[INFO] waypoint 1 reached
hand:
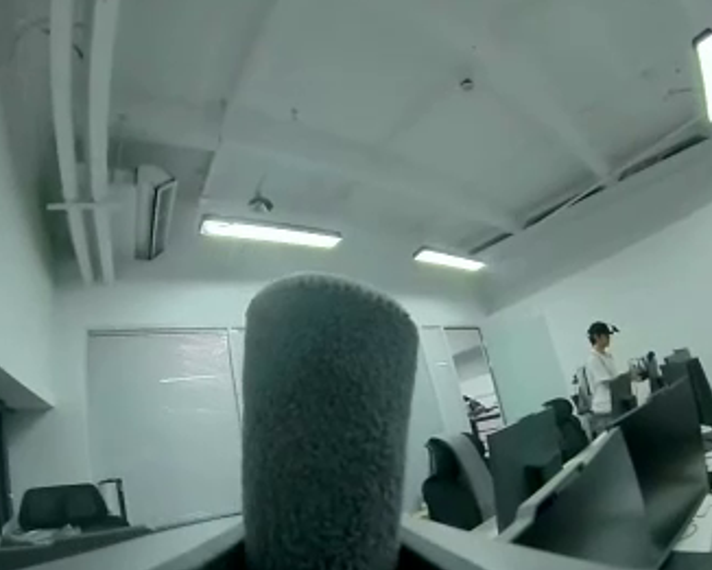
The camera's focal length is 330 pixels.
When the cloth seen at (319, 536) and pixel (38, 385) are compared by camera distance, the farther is pixel (38, 385).
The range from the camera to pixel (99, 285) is 7.4 feet.
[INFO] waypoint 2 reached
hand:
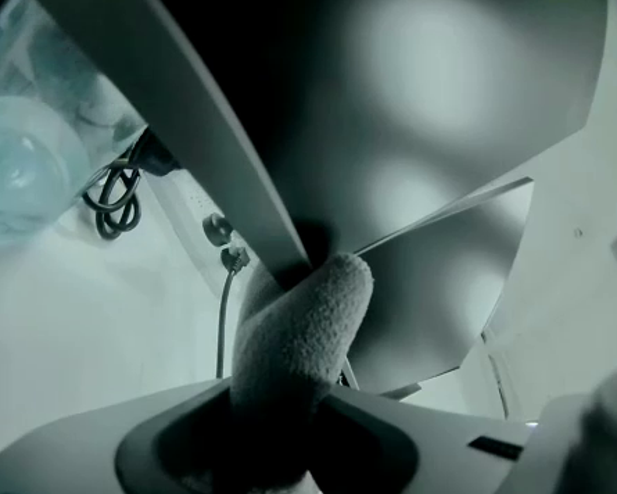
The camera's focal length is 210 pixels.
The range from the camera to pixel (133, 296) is 0.4 feet.
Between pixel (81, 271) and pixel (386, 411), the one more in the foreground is pixel (386, 411).
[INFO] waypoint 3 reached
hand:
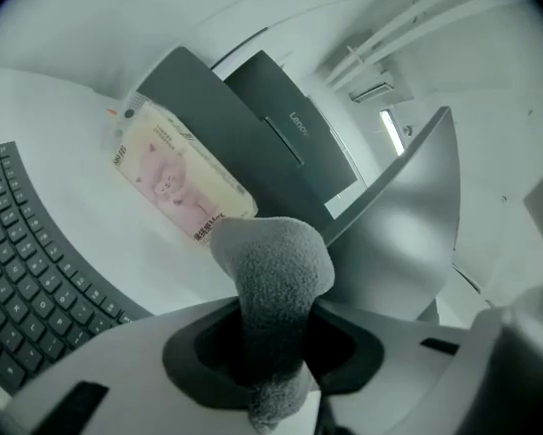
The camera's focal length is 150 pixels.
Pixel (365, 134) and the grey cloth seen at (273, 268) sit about 11.1 feet from each other.
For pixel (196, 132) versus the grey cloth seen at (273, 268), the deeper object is pixel (196, 132).
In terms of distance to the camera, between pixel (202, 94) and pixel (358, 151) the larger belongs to pixel (358, 151).
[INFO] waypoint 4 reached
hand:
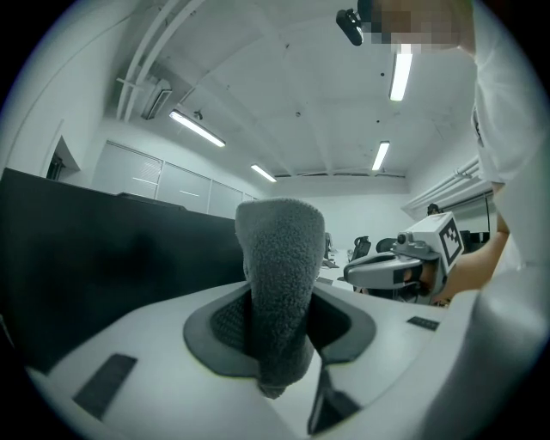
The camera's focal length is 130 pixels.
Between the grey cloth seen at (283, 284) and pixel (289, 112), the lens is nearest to the grey cloth seen at (283, 284).
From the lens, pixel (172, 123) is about 6.2 feet away.
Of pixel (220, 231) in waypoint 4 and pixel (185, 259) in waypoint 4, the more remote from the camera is pixel (220, 231) in waypoint 4.
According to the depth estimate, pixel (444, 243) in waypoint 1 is 16.8 feet from the camera.
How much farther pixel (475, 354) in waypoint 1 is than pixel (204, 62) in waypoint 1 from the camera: 8.8 feet.
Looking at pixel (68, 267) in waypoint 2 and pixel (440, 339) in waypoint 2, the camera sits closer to pixel (68, 267) in waypoint 2.
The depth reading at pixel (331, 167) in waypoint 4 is 12.7 feet.
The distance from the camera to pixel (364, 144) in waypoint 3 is 8.3 feet.
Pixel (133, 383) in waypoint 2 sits 0.3 feet from the camera.
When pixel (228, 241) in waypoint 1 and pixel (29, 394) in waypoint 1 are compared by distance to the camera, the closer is pixel (29, 394) in waypoint 1.
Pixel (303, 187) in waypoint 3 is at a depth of 1.2 feet.
